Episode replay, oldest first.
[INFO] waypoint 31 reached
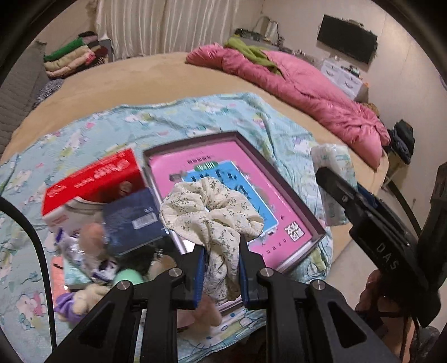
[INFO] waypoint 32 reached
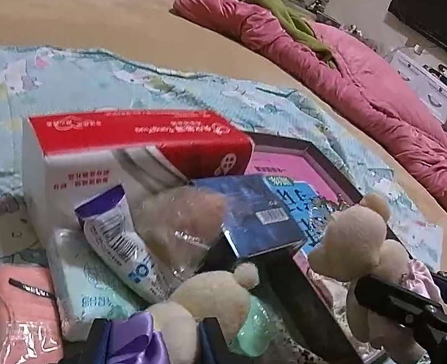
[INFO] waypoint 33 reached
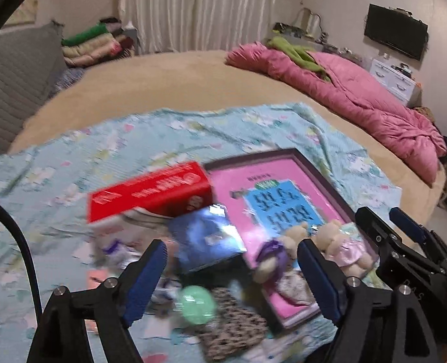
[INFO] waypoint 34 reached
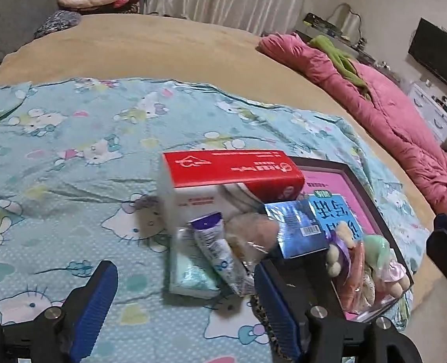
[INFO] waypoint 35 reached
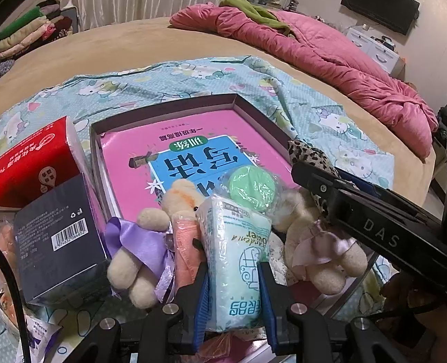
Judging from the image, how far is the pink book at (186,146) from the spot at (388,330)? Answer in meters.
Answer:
Around 0.285m.
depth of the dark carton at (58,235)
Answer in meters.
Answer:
0.104m, roughly.
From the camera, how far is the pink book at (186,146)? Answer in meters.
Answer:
Estimated at 0.260m.
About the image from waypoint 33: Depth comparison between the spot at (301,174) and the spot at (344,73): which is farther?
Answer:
The spot at (344,73).
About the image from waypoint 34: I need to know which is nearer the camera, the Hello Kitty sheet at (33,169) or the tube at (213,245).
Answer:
The tube is in front.
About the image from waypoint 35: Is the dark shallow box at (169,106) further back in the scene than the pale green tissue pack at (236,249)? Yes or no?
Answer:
yes
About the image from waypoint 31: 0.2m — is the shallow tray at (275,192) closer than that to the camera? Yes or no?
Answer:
no
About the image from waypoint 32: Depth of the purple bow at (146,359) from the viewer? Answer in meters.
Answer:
About 0.084m from the camera.
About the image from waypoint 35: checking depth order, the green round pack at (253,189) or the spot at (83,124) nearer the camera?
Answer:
The green round pack at (253,189) is nearer the lens.
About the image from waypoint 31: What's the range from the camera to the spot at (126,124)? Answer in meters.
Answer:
Somewhere near 0.404m.
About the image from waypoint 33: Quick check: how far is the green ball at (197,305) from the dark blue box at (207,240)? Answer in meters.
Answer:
It's about 0.078m.
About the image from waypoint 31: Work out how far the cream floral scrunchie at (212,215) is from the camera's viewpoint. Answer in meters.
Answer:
Close to 0.114m.
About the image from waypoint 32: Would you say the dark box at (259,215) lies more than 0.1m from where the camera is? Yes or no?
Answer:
yes
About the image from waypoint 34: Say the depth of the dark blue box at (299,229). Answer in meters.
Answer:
Looks like 0.275m.
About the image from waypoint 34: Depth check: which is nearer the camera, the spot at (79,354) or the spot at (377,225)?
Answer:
The spot at (79,354) sits closer.
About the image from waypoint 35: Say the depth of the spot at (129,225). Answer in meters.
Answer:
Around 0.121m.
